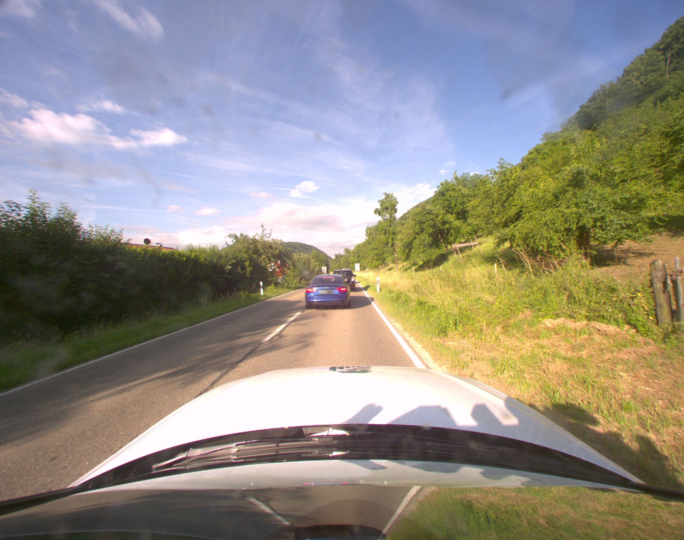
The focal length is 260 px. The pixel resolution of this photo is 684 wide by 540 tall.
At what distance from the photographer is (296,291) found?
21.0m

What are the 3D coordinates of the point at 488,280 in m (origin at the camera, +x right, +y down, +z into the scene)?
(4.76, 0.40, 8.63)

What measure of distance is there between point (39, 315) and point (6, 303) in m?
1.07

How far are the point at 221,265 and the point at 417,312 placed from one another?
49.5ft

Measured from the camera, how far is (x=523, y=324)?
5693 millimetres

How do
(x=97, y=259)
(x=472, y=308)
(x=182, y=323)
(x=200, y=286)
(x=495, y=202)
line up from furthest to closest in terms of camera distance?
(x=200, y=286) → (x=495, y=202) → (x=97, y=259) → (x=182, y=323) → (x=472, y=308)

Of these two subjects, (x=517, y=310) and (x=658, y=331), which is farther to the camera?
(x=517, y=310)

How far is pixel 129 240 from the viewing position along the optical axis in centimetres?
1044

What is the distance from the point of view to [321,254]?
79927mm

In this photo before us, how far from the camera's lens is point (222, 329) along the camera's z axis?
7.10m

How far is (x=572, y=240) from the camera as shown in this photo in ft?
31.5

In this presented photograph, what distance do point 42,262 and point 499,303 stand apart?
13.0 metres

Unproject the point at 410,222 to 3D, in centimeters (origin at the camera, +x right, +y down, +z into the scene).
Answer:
(681, -482, 2744)

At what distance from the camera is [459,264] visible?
19348mm

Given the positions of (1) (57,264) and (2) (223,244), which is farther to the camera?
(2) (223,244)

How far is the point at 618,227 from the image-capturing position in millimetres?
9068

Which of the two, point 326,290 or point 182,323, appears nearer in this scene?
point 182,323

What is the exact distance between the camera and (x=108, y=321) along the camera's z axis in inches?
417

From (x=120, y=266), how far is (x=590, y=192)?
18.3m

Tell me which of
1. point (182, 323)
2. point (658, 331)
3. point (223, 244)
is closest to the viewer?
point (658, 331)

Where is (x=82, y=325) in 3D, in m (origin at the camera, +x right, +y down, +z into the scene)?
(-9.69, 2.07, 9.38)

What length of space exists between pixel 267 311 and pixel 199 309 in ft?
13.5

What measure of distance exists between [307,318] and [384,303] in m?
4.01
